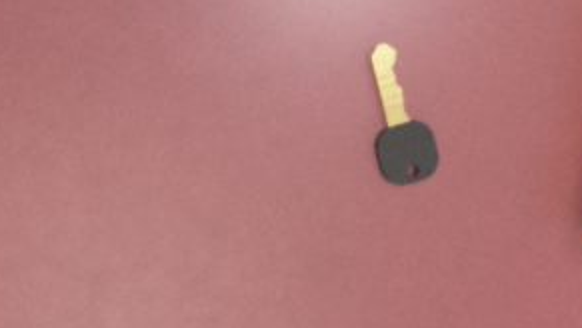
The photo places the key seen at (401, 131) at a depth of 25 centimetres.
In the real scene, the key seen at (401, 131) and the spot at (47, 181) are separated by 11 centimetres, point to point.
In camera coordinates, the spot at (35, 229) has a depth of 23 centimetres.
